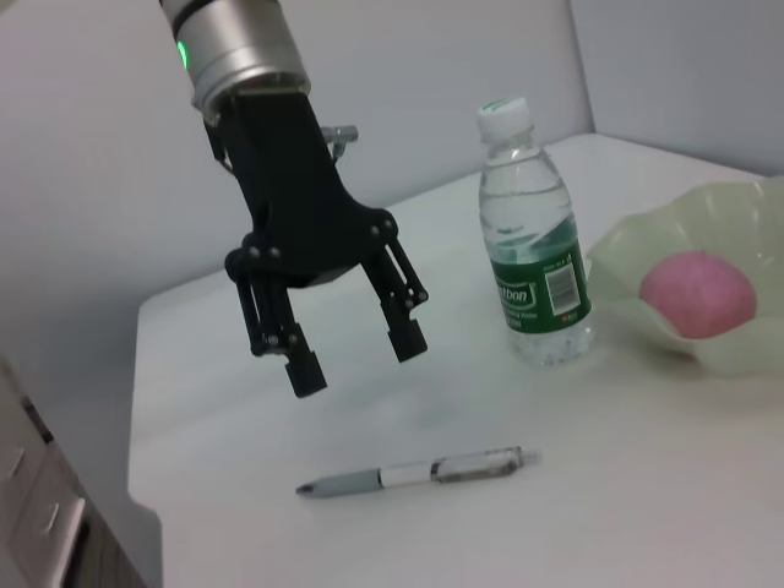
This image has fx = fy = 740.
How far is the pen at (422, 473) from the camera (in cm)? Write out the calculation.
Actual span ≈ 14.7 cm
Opposite edges: (298, 493), (538, 456)
Span in pixels = √((538 − 298)² + (493 − 456)²) = 243 px
Distance = focal length × actual span / span in pixels = 740 × 14.7 / 243 = 44.8 cm
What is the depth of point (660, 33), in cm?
75.4
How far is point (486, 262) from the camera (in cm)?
68.8
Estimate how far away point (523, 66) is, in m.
0.906
